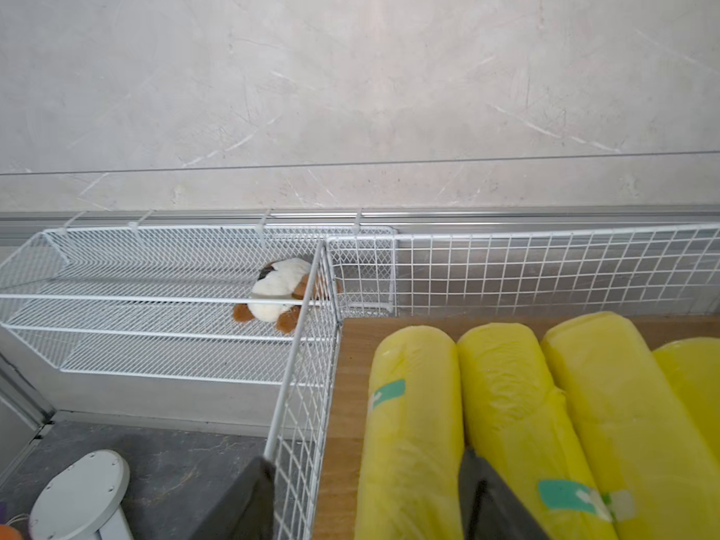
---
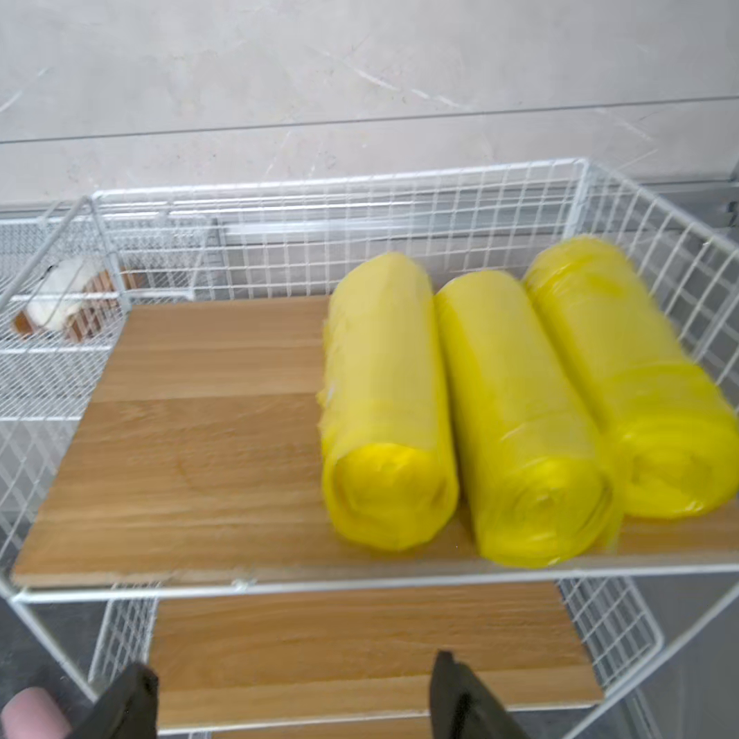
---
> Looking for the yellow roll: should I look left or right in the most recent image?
right
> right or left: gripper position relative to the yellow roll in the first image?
left
